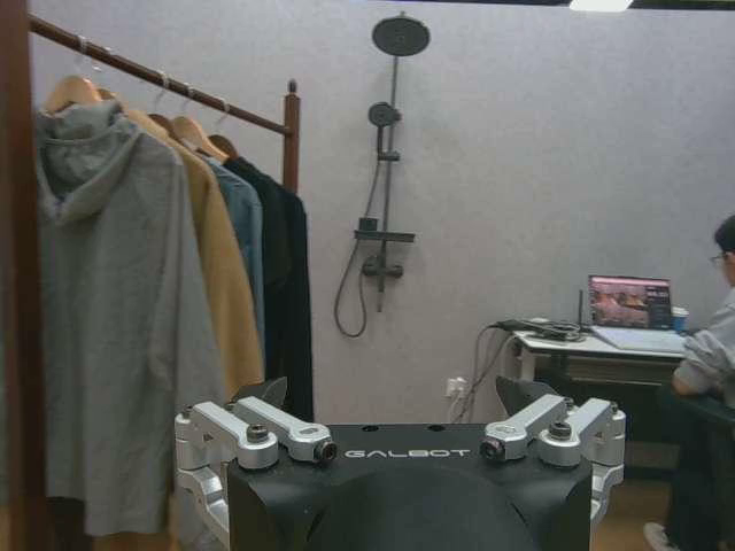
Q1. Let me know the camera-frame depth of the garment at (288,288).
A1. It's roughly 1004 millimeters from the lens.

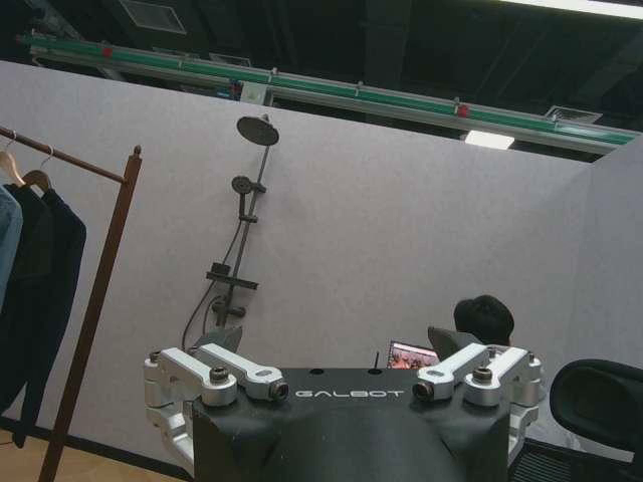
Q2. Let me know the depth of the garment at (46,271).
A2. It's roughly 1101 millimeters from the lens.

